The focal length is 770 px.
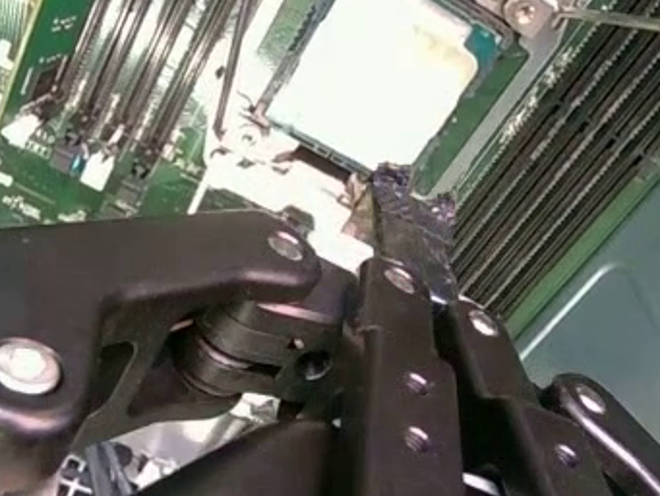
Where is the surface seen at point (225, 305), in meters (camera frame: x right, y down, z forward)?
(-0.014, 0.008, 0.105)

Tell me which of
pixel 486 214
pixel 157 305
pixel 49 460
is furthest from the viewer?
pixel 486 214

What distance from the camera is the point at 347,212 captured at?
0.770ft

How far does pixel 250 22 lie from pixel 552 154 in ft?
0.310

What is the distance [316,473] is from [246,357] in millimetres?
32

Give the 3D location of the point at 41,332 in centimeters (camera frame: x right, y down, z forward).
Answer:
(-2.8, 0.8, 7.4)

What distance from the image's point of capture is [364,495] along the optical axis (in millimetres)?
69

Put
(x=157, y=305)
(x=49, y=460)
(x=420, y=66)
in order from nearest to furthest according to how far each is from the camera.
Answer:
(x=49, y=460), (x=157, y=305), (x=420, y=66)

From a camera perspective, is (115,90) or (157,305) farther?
(115,90)

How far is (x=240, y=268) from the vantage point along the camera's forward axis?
103 millimetres

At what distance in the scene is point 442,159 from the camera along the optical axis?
231mm

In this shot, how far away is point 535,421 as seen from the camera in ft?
0.321

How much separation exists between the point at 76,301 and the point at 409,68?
0.149m

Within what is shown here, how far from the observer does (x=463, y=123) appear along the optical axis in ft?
0.737

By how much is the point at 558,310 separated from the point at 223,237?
6.72 inches

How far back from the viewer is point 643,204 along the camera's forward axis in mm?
236

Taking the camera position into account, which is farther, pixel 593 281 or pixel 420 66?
pixel 593 281

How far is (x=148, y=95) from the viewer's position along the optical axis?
22.2 centimetres

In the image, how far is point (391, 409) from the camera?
0.085 m

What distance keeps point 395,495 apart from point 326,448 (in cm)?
1.4

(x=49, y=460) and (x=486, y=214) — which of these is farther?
(x=486, y=214)

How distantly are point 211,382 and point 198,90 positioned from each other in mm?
133

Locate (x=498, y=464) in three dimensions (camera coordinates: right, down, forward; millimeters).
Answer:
(21, 27, 95)
